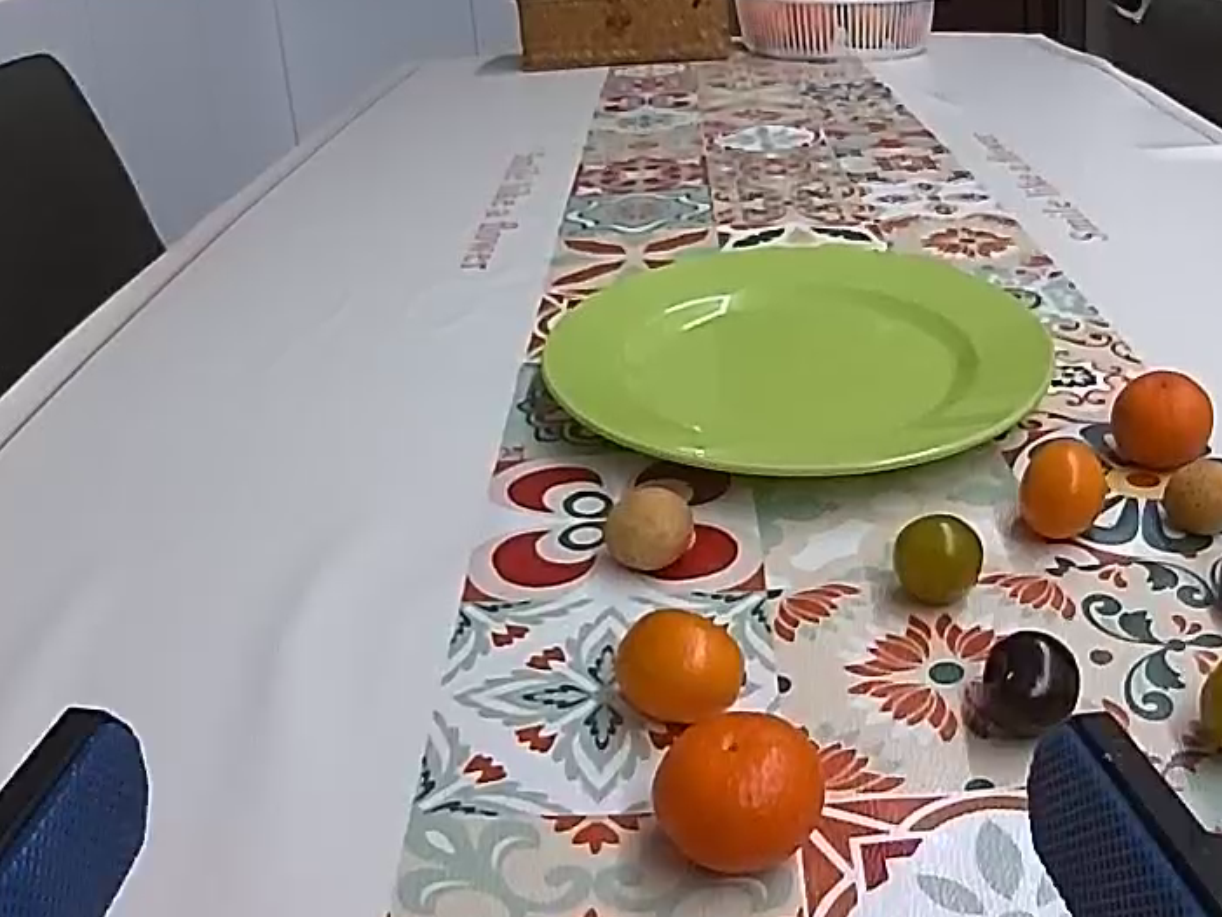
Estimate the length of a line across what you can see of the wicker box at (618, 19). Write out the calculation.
Actual size ≈ 25.3 cm
Edges: (520, 26), (729, 13)
Apparent size = √((729 - 520)² + (26 - 13)²) = 209 px
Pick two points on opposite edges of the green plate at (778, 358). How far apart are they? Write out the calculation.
Actual size ≈ 21.7 cm
Edges: (543, 360), (1050, 360)
Apparent size = 1050 - 543 = 507 px
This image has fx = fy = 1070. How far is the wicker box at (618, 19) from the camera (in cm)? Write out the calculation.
Depth = focal length × actual size / apparent size = 1070 × 25.3 / 209 = 129.5 cm
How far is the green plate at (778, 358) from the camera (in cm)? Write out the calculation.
Depth = focal length × actual size / apparent size = 1070 × 21.7 / 507 = 45.8 cm
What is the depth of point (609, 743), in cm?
28.5
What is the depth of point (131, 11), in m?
1.537
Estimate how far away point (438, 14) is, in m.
2.156
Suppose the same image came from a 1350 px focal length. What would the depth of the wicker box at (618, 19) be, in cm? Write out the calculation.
Depth = focal length × actual size / apparent size = 1350 × 25.3 / 209 = 163.4 cm
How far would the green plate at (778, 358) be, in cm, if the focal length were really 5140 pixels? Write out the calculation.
Depth = focal length × actual size / apparent size = 5140 × 21.7 / 507 = 220.0 cm
